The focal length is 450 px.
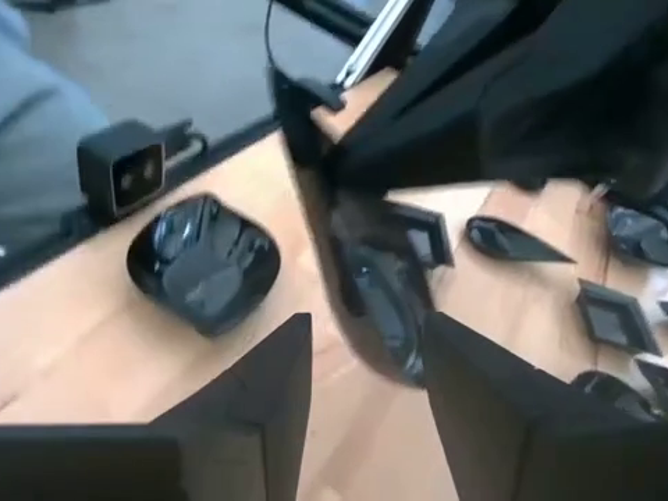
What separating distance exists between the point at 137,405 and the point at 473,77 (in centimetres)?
21.4

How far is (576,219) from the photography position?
0.49 meters

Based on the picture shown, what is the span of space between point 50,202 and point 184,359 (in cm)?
36.3

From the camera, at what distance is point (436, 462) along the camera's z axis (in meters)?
0.26

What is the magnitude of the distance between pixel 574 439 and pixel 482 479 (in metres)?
0.03

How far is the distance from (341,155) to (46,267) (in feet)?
0.74

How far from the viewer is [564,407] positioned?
0.207 ft

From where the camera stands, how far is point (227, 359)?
257 millimetres

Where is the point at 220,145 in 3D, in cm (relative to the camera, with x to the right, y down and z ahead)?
(-9.6, -8.9, 38.2)

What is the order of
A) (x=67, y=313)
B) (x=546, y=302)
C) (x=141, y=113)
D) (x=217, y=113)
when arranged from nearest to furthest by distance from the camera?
(x=67, y=313) → (x=546, y=302) → (x=141, y=113) → (x=217, y=113)

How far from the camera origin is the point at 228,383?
0.07m

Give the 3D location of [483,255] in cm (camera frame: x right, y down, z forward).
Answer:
(13.1, 0.4, 39.7)

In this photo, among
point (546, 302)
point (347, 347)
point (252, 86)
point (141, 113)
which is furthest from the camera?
point (252, 86)

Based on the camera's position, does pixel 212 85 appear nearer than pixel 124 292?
No

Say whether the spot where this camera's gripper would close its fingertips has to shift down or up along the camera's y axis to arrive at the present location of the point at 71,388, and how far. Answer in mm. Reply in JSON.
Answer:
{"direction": "down", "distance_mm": 49}

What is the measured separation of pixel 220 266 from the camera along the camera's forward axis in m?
0.28

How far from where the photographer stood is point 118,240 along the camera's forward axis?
288 millimetres

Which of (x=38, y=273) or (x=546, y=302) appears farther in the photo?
(x=546, y=302)

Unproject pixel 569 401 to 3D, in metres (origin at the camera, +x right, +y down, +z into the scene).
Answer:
(0.034, 0.022, 0.065)

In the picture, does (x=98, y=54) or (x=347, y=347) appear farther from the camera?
(x=98, y=54)

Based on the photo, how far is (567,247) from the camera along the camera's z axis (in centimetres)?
44.8

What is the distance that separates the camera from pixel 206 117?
1.81 meters

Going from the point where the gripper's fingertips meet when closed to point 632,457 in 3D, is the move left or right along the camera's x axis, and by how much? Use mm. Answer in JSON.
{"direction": "right", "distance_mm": 20}

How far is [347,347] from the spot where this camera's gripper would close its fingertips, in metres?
0.18

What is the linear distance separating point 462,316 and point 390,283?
23.2cm

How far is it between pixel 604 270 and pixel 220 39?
2319 mm

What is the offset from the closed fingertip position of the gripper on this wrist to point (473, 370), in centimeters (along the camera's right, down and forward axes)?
(1.5, 0.1, -3.2)
